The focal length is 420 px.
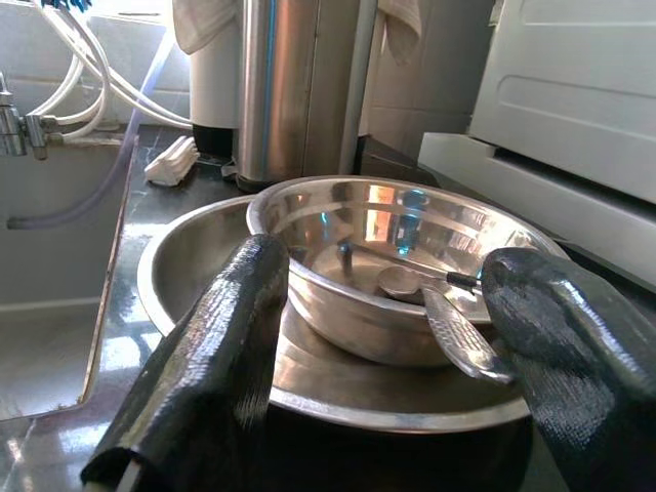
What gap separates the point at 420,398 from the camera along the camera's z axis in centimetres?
16.4

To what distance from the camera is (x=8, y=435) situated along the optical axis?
0.134m

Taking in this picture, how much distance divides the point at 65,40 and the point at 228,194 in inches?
9.48

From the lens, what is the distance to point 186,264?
20.5 centimetres

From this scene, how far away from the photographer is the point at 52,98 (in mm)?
470

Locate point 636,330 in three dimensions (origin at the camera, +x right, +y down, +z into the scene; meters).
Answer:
(0.047, 0.014, 0.060)

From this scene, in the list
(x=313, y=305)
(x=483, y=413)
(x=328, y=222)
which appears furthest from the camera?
(x=328, y=222)

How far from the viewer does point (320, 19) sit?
0.319m

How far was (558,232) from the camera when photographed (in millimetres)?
414

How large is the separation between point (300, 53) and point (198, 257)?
0.676 feet

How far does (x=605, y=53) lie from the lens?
37.1 cm

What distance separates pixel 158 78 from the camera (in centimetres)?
50.3

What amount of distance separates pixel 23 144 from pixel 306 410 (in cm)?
39.5

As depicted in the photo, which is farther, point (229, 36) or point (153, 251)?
point (229, 36)

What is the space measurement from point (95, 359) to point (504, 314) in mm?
159

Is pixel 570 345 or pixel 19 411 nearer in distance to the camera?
pixel 570 345

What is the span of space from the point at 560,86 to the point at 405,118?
0.312 metres

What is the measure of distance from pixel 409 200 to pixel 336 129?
0.152 m

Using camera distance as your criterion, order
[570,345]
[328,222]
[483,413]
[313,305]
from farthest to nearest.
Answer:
[328,222], [313,305], [483,413], [570,345]

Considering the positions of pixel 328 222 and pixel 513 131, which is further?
pixel 513 131

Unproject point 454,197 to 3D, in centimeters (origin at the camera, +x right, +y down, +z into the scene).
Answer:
(7.6, -2.5, 23.8)

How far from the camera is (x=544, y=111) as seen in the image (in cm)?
43.1

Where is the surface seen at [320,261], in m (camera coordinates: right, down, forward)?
(-0.002, 0.013, 0.232)
